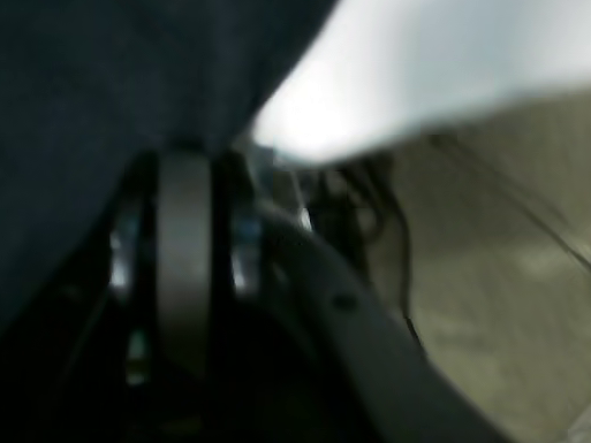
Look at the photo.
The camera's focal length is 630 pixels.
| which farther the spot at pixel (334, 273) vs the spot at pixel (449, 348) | spot at pixel (449, 348) |
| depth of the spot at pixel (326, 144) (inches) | 4.5 |
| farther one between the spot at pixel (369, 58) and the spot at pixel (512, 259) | spot at pixel (512, 259) |
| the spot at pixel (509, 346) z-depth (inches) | 34.0 |
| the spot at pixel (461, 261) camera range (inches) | 33.4 |
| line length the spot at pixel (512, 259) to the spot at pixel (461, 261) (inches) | 2.3 |
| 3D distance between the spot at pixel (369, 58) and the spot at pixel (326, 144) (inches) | 0.6 |
